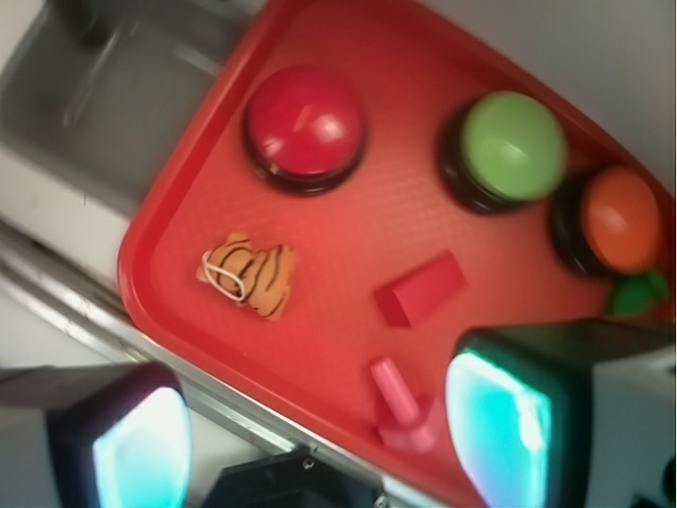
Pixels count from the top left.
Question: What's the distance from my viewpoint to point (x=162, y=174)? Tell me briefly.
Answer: Maybe 9.0 in.

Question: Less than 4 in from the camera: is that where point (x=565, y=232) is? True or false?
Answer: false

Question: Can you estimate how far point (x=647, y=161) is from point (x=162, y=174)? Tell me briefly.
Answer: 14.8 in

